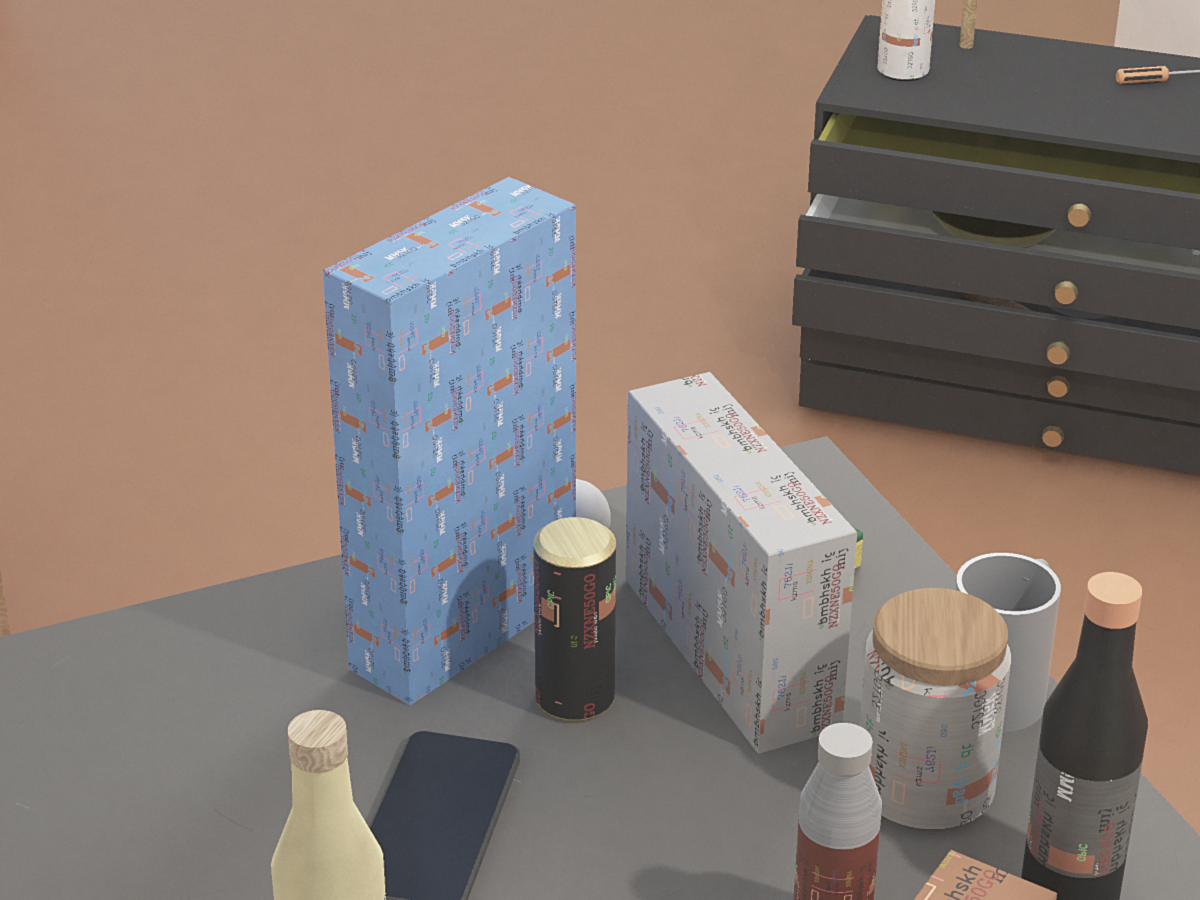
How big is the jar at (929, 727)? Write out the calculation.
Physical size ~ 15.1 cm
Endpoints: (919, 828), (945, 589)
Size in pixels = sqrt((945 - 919)**2 + (828 - 589)**2) = 240 px
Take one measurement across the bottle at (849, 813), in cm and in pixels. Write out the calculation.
Physical size ~ 4.6 cm
Endpoints: (799, 810), (880, 815)
Size in pixels = sqrt((880 - 799)**2 + (815 - 810)**2) = 81 px
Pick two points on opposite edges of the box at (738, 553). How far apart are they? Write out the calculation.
Physical size ~ 24.4 cm
Endpoints: (628, 408), (844, 691)
Size in pixels = sqrt((844 - 628)**2 + (691 - 408)**2) = 356 px
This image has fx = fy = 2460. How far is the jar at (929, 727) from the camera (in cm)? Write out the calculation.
Distance = focal length * physical size / size in pixels = 2460 * 15.1 / 240 = 154.8 cm
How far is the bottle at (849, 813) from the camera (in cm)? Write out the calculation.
Distance = focal length * physical size / size in pixels = 2460 * 4.6 / 81 = 139.7 cm
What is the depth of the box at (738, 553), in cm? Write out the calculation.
Distance = focal length * physical size / size in pixels = 2460 * 24.4 / 356 = 168.6 cm
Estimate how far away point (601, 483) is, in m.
3.124
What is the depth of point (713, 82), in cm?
412.1
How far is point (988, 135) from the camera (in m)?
3.193
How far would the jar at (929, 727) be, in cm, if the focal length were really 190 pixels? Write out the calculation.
Distance = focal length * physical size / size in pixels = 190 * 15.1 / 240 = 12.0 cm
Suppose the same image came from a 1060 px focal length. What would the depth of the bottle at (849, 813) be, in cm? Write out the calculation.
Distance = focal length * physical size / size in pixels = 1060 * 4.6 / 81 = 60.2 cm
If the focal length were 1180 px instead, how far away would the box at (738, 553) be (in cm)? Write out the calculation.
Distance = focal length * physical size / size in pixels = 1180 * 24.4 / 356 = 80.9 cm
